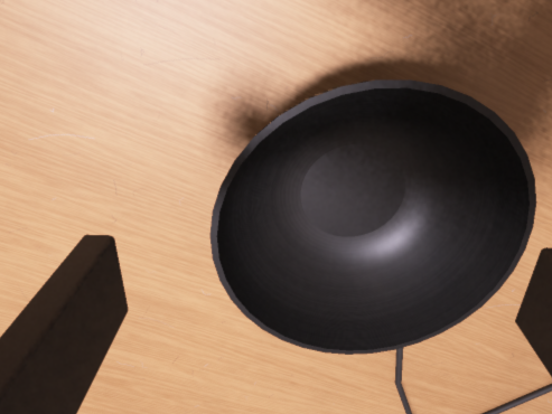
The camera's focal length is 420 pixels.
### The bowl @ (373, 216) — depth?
23.6 centimeters

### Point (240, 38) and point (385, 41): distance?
6.7 centimeters

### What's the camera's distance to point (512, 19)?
18.9 centimeters

